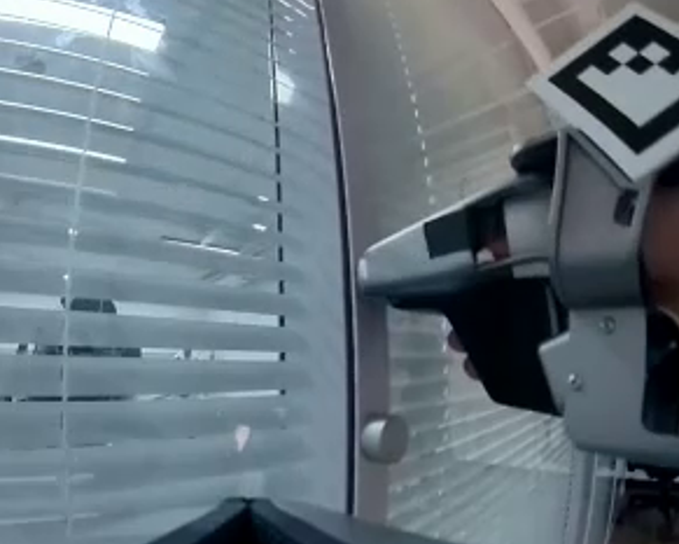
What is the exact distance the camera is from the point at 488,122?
0.505 metres

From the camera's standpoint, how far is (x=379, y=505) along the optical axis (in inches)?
7.38

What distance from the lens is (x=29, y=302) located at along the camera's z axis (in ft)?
0.321

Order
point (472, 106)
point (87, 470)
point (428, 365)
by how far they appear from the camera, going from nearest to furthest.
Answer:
point (87, 470)
point (428, 365)
point (472, 106)

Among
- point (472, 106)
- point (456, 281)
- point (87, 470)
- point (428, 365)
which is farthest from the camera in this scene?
point (472, 106)

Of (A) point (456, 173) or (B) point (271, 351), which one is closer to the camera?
(B) point (271, 351)

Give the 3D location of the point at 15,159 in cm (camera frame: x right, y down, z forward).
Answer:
(-12.7, -5.3, 10.5)

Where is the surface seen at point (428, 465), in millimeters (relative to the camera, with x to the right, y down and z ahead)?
(74, 144, 249)

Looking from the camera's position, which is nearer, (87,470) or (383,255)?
(87,470)

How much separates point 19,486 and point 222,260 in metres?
0.131

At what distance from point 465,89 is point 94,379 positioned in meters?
0.545

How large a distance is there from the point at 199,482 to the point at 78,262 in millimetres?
109

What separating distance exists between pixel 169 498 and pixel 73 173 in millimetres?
147

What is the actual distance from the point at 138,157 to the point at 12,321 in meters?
0.093

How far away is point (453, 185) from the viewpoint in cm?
36.1

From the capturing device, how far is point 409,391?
0.249m

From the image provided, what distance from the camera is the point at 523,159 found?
0.126 meters

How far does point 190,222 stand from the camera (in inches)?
6.13

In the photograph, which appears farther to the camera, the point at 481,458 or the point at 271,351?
the point at 481,458

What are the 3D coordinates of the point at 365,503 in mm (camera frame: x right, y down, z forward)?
(21, 132, 180)

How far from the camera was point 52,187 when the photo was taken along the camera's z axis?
4.49 inches

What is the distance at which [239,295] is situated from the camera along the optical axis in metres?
0.165

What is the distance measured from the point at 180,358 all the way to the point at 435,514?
0.241m
